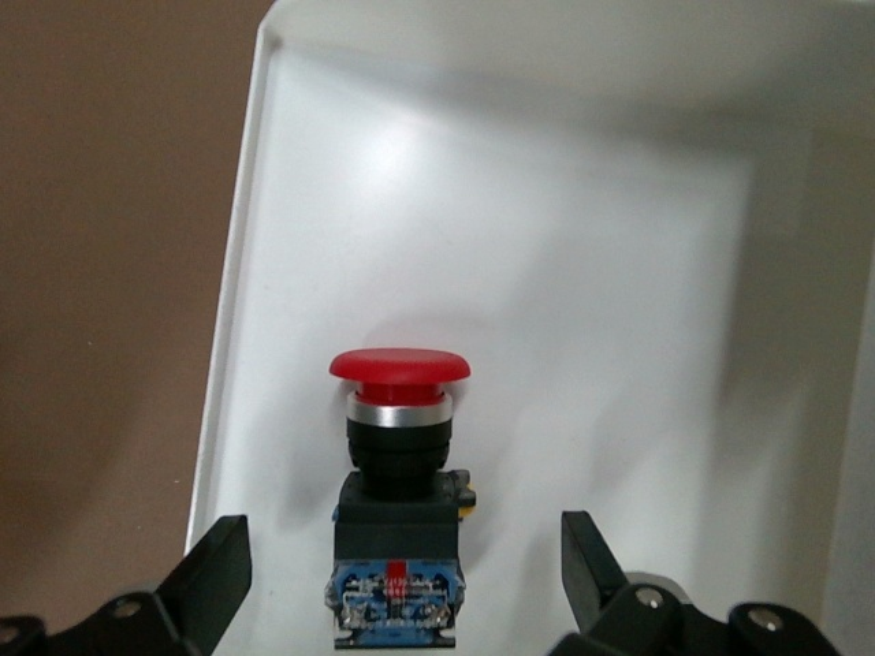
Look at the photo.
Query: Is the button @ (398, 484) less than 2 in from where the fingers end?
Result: yep
